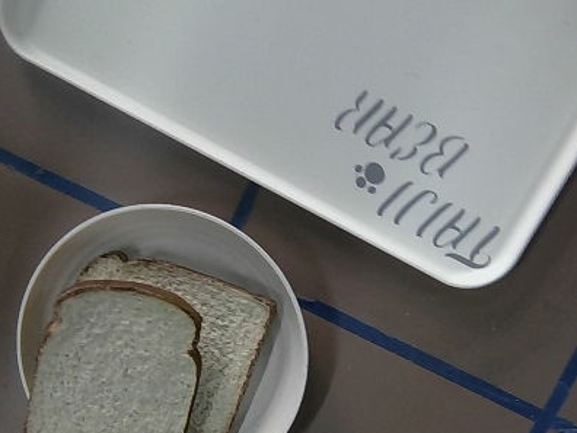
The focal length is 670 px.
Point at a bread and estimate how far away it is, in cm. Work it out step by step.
Pixel: (118, 368)
Endpoints: (36, 366), (196, 390)
Size in pixels = √((196 - 36)² + (390 - 366)²) = 162 px
Physical size ≈ 10.2 cm
Distance = focal length · physical size / size in pixels = 670 · 10.2 / 162 = 42.2 cm
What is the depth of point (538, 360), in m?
0.447
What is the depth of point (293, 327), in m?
0.445
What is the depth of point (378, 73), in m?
0.431
